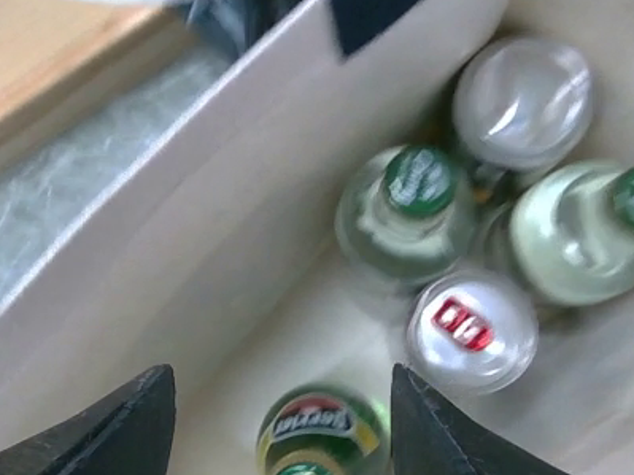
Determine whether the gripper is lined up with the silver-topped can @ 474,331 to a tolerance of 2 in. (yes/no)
No
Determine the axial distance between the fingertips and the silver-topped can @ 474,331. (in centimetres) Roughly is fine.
About 8 cm
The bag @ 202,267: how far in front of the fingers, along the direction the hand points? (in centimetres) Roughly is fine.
About 9 cm
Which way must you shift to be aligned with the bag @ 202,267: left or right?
Left
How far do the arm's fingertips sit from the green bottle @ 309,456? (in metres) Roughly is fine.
About 0.07 m
